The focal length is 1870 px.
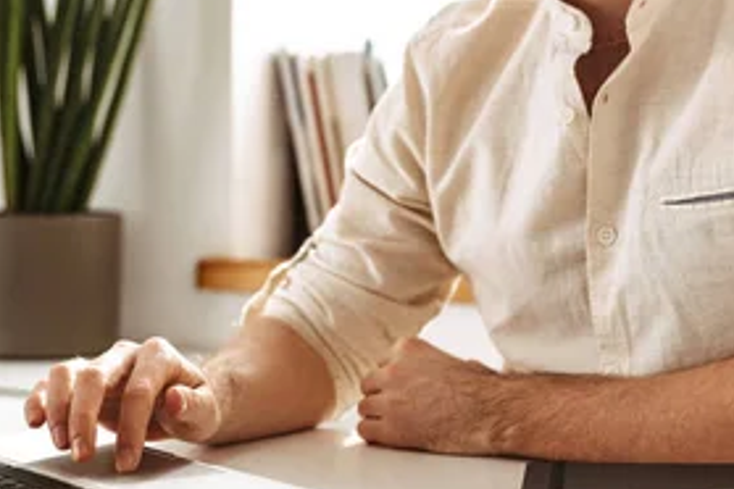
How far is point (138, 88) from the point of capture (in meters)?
2.99

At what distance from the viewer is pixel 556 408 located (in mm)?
1562

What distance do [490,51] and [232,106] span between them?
1.02 metres

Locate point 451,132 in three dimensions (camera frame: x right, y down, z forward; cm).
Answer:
(9, -12, 192)

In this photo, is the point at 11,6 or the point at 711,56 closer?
the point at 711,56

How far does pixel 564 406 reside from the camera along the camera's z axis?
61.5 inches

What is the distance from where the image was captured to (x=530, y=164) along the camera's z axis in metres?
1.84

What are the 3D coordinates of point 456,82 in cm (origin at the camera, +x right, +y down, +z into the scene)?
(9, -17, 192)

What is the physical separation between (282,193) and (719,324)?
1.37m

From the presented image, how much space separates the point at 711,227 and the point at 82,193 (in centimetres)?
139

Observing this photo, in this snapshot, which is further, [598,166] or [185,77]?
[185,77]

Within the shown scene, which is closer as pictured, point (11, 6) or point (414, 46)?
point (414, 46)

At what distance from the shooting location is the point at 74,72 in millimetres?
2788

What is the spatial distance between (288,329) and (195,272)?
1110 millimetres

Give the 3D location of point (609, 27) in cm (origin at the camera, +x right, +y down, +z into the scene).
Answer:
(24, -22, 186)

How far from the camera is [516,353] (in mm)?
1888

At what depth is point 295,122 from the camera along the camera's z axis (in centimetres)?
291

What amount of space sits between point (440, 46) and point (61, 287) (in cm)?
106

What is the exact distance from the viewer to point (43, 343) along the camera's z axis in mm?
2822

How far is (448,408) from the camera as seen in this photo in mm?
1579

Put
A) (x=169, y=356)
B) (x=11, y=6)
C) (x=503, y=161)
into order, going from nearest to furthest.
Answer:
(x=169, y=356) < (x=503, y=161) < (x=11, y=6)

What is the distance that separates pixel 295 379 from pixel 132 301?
1.31m

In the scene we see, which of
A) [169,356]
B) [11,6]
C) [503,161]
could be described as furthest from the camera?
[11,6]
